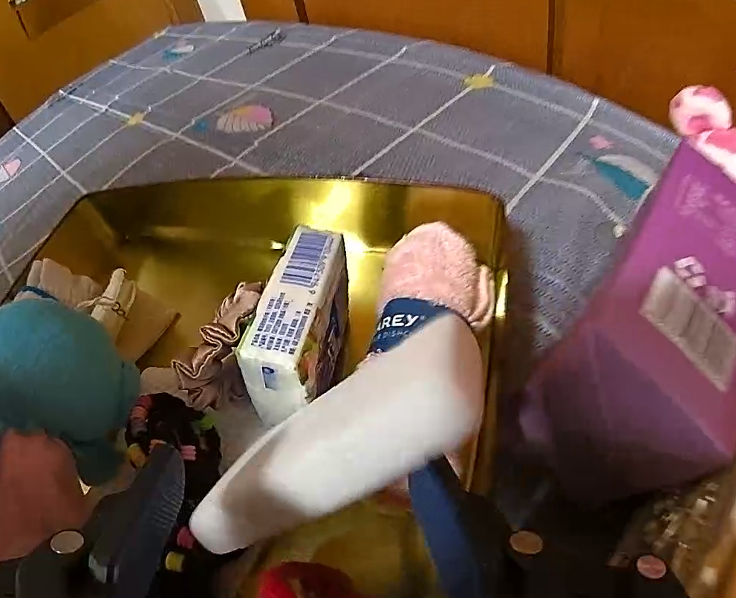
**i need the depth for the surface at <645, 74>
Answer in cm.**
32.7

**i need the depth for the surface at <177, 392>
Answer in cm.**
19.0

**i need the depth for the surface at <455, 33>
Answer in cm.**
44.6

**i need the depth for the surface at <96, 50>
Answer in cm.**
132.3

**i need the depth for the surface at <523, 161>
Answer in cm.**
29.7

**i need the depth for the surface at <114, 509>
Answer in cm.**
7.2

